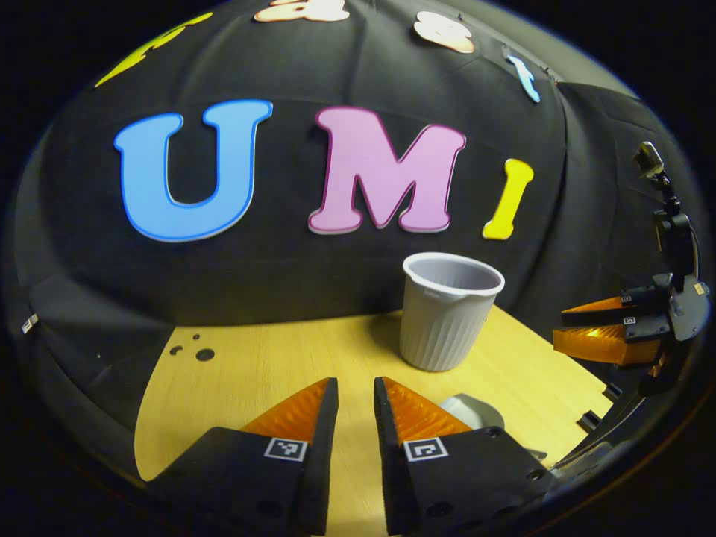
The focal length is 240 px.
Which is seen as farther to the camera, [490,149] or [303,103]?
[490,149]

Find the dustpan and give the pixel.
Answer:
[470,410]

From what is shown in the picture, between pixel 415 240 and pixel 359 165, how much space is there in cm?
20.5

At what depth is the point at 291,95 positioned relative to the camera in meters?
0.259

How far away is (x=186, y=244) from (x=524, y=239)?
0.768 m

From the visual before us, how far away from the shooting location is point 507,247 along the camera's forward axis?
54.4 centimetres

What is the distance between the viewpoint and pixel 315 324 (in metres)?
0.532

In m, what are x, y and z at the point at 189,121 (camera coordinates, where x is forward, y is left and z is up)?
(0.220, 0.246, 0.250)

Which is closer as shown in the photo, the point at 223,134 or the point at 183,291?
the point at 223,134

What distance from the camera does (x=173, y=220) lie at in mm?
282

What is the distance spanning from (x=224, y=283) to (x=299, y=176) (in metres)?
0.251

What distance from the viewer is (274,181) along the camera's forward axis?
1.067 feet

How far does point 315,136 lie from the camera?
309mm

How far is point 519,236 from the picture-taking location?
1.723ft

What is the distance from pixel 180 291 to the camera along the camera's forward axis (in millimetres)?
357

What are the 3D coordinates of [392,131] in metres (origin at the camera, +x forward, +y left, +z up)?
(0.337, -0.060, 0.261)

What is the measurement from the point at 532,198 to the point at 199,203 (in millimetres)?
722

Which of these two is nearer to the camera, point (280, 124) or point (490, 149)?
point (280, 124)
